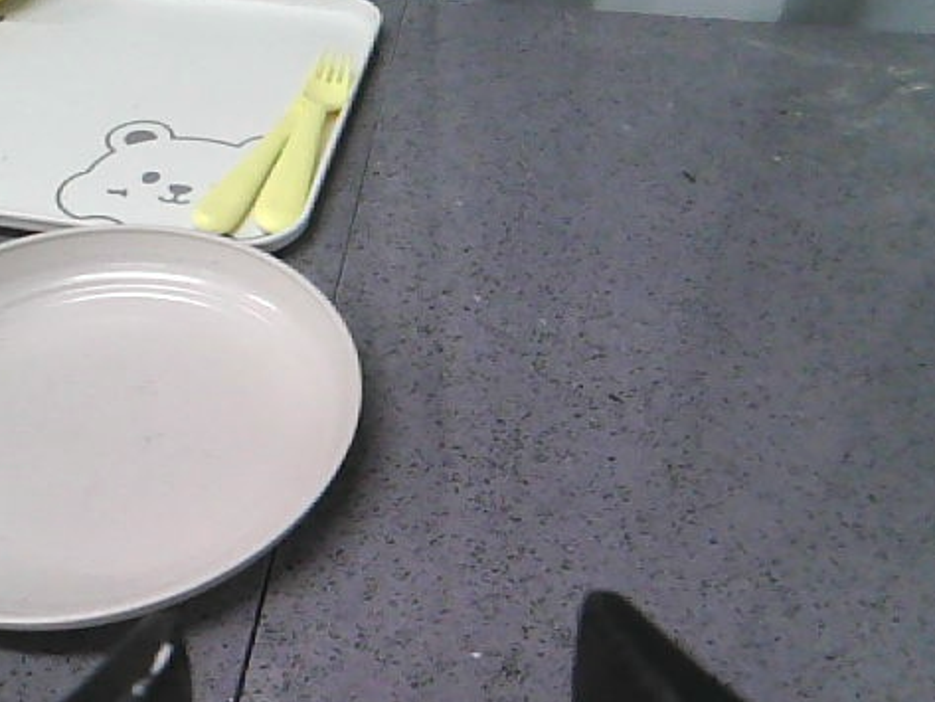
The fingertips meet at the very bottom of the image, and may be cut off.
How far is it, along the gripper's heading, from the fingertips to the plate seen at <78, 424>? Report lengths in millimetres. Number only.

257

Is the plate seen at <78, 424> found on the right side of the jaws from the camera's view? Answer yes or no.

no

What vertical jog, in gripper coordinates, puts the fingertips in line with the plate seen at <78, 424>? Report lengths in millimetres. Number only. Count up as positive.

-67

